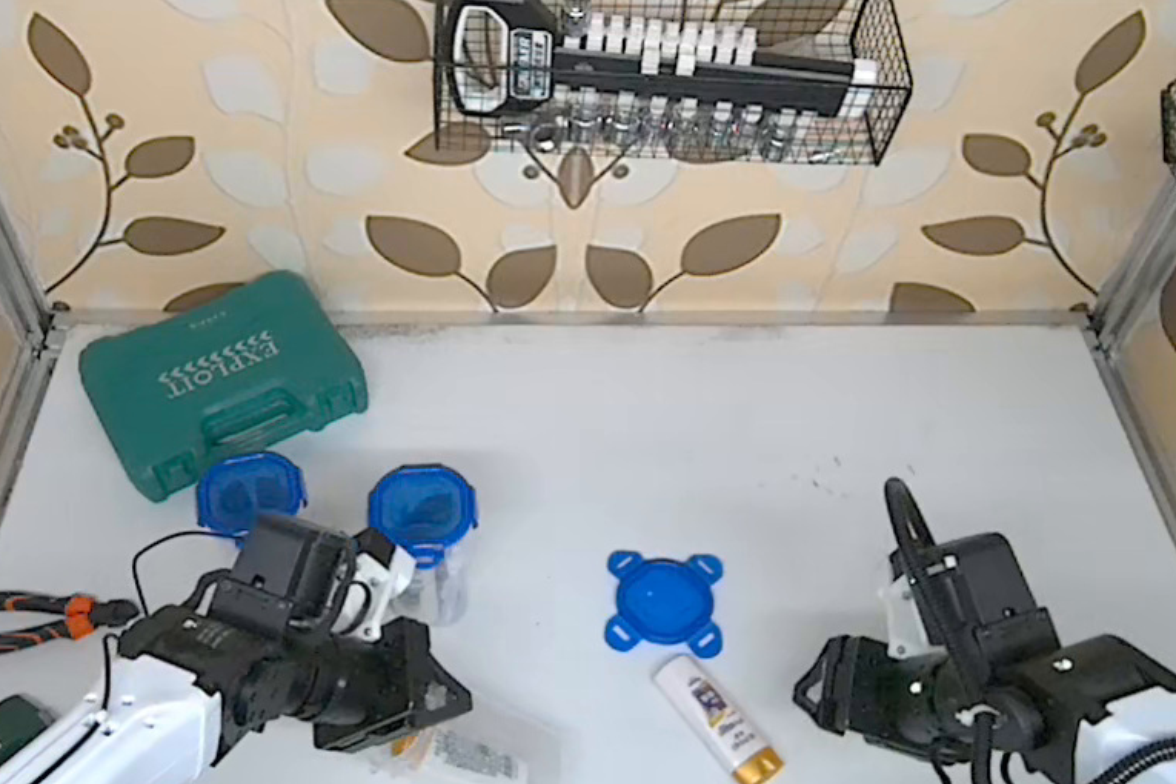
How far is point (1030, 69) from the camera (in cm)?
103.9
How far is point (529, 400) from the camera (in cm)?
122.3
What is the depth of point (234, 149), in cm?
111.7
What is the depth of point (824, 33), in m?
0.998
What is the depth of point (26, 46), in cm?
103.4
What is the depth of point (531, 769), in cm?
89.5
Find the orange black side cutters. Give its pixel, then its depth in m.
(76, 615), 0.994 m
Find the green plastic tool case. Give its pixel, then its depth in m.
(252, 372), 1.125 m
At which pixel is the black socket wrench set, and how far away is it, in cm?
(566, 63), 85.8 cm
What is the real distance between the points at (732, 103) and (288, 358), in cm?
50.9
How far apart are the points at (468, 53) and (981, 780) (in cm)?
61.4
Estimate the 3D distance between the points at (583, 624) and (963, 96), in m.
0.606
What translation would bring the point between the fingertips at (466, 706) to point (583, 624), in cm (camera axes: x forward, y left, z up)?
16.6, -9.7, 3.1
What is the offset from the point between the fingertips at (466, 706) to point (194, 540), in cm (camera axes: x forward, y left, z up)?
-3.6, 18.9, 12.5
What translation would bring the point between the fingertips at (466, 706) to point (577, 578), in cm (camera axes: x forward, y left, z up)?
20.2, -9.4, 6.7
